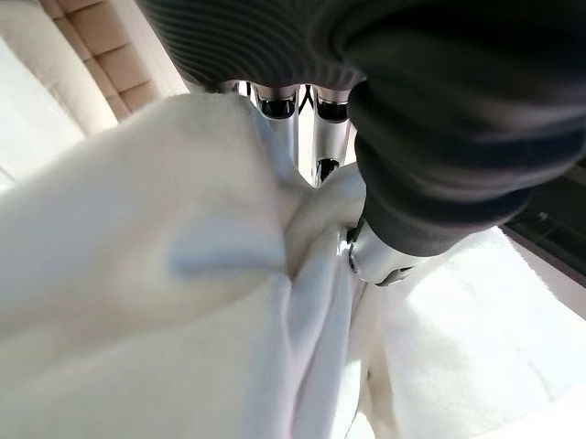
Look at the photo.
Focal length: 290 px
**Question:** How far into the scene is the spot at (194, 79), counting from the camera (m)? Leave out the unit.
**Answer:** 0.111

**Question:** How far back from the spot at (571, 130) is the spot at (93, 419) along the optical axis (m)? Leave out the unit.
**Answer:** 0.037

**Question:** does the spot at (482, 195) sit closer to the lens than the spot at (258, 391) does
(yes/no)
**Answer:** yes

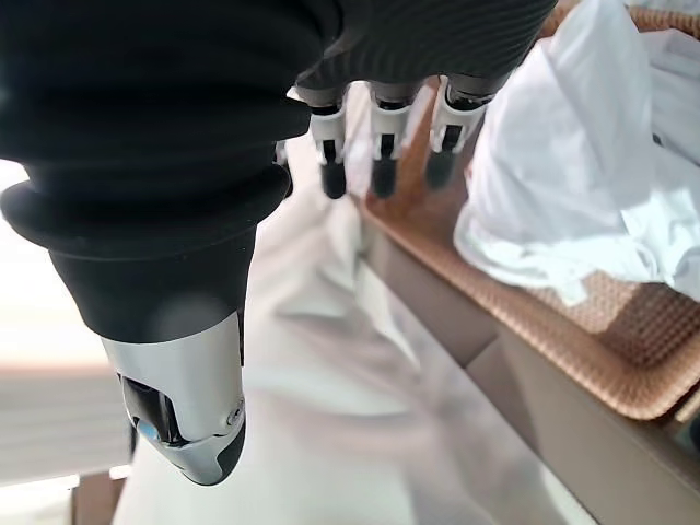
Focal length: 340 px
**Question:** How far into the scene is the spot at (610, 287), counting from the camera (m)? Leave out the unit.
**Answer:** 0.314

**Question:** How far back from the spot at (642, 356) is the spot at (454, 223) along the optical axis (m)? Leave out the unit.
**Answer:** 0.134

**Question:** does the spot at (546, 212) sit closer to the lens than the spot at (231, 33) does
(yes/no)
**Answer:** no

